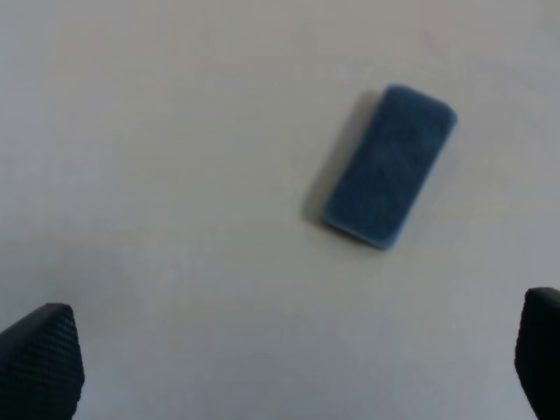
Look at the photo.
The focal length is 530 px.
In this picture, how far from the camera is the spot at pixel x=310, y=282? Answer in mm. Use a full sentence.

The spot at pixel x=310, y=282 sits 377 millimetres from the camera.

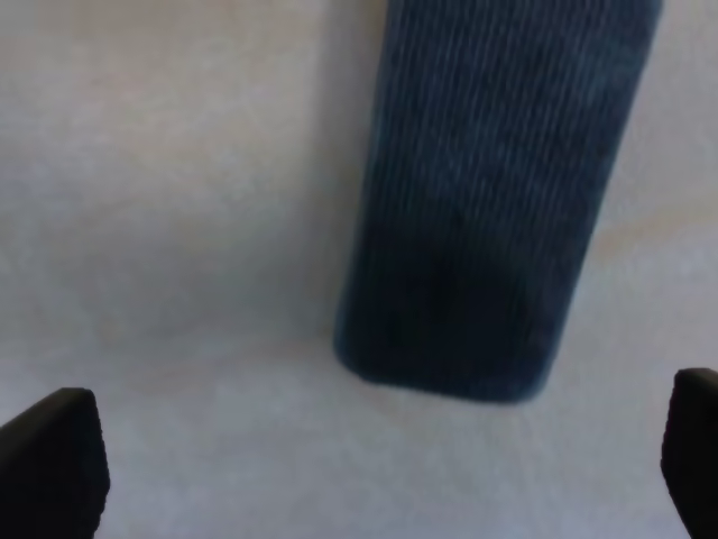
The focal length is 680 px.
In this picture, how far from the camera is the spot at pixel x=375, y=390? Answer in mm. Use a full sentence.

The spot at pixel x=375, y=390 sits 205 millimetres from the camera.

